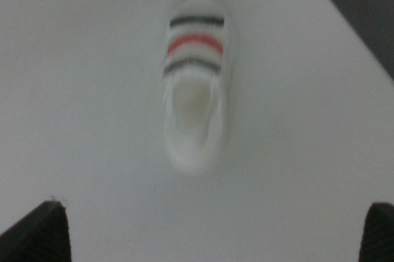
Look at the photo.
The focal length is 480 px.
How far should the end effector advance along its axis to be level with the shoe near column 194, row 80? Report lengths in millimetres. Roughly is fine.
The shoe near column 194, row 80 is 217 mm ahead.
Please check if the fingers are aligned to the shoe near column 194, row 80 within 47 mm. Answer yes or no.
Yes
